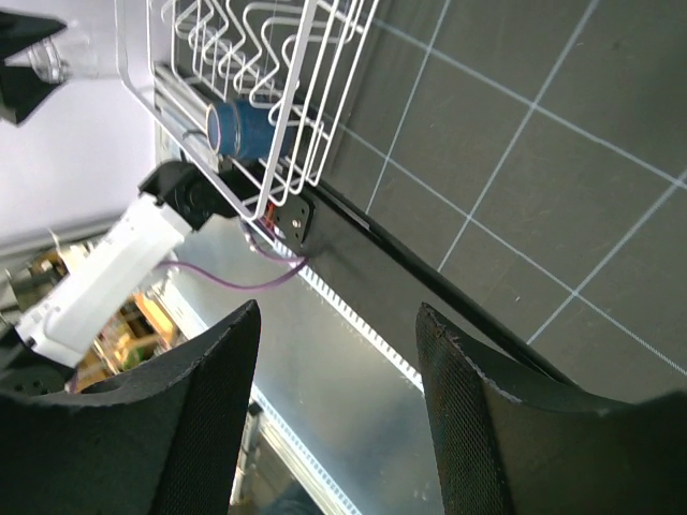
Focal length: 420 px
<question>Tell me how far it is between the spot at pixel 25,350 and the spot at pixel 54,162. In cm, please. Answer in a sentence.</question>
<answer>My estimate is 40 cm.</answer>
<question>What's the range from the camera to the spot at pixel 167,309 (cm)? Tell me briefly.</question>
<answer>Approximately 102 cm.</answer>
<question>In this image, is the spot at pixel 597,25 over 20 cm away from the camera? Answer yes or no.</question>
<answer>Yes.</answer>
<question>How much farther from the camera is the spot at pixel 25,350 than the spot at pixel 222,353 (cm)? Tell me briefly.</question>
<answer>30 cm.</answer>
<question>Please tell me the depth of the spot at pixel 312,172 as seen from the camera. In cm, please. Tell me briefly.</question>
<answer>Maybe 51 cm.</answer>
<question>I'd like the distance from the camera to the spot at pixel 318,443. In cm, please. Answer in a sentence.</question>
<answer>The camera is 72 cm from the spot at pixel 318,443.</answer>
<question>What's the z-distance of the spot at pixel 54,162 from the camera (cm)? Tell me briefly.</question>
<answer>About 68 cm.</answer>
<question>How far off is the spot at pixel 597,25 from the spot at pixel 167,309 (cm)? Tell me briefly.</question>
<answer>100 cm or so.</answer>
